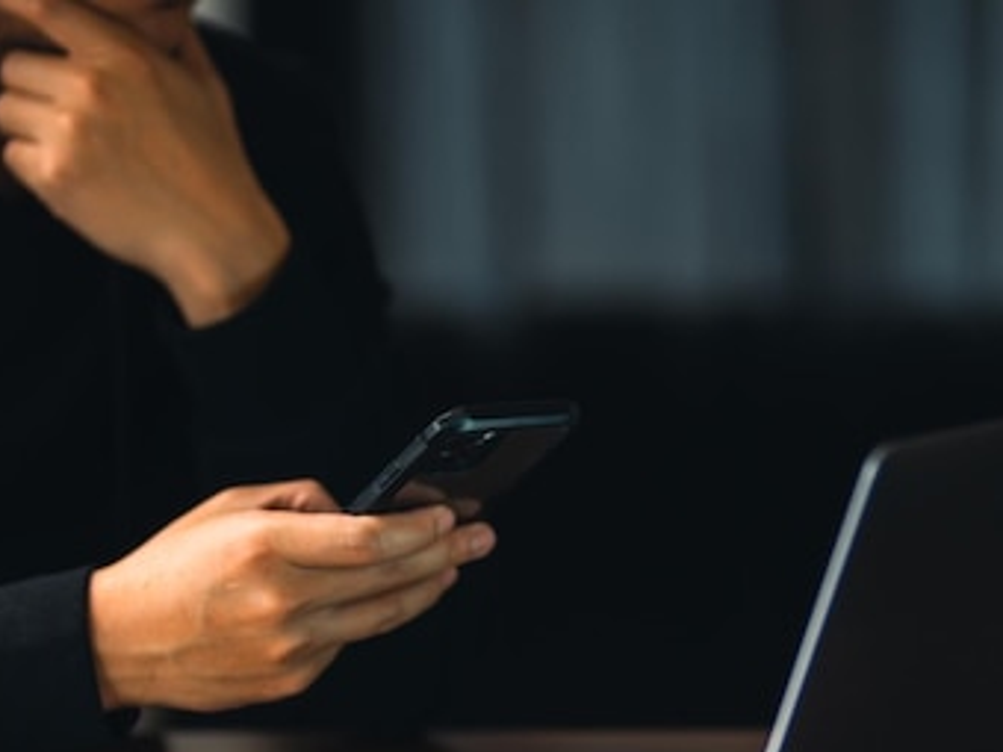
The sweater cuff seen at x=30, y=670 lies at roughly 5 ft from the camera.
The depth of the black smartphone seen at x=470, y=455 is 5 ft.
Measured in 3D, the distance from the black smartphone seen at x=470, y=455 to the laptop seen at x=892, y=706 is 1 ft.
